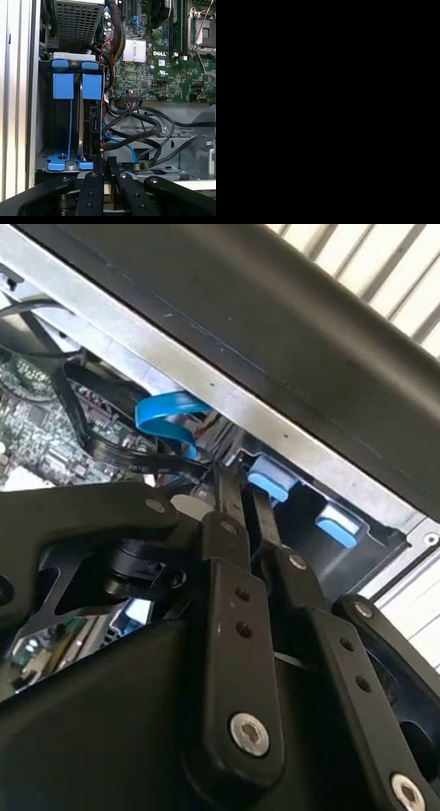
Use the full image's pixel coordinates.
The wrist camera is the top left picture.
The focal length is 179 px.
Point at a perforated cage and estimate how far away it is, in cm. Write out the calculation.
Pixel: (79, 18)
Opposite edges: (57, 24), (97, 24)
Size in the image = 97 - 57 = 40 px
True size ≈ 5.1 cm
Depth = focal length * true size / size in the image = 179 * 5.1 / 40 = 22.8 cm
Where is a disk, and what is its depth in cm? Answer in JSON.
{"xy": [93, 122], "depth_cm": 19.3}
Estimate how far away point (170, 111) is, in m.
0.359
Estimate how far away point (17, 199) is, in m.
0.083
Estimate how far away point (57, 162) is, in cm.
17.8
